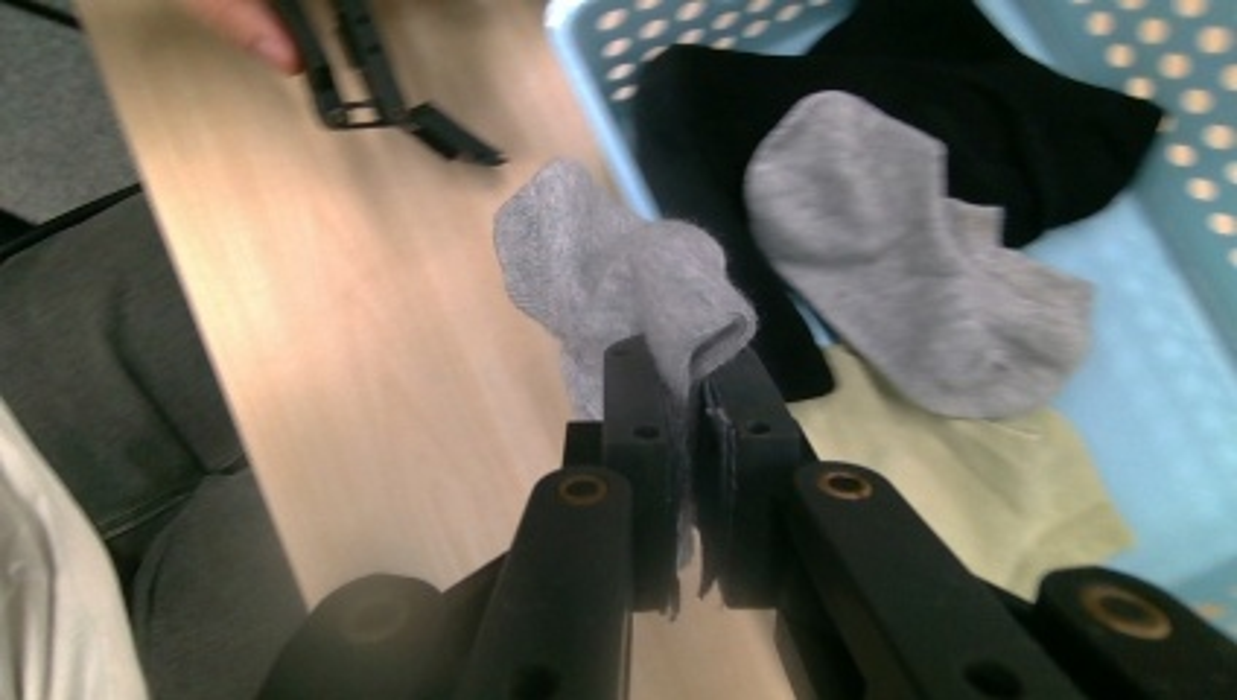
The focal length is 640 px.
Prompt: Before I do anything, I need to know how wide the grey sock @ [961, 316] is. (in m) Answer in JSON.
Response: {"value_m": 0.07}

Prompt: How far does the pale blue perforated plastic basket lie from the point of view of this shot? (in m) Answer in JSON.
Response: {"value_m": 0.25}

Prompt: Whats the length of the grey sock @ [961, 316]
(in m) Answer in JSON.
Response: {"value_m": 0.15}

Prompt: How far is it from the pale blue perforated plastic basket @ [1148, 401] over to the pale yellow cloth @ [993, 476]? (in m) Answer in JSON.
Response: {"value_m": 0.08}

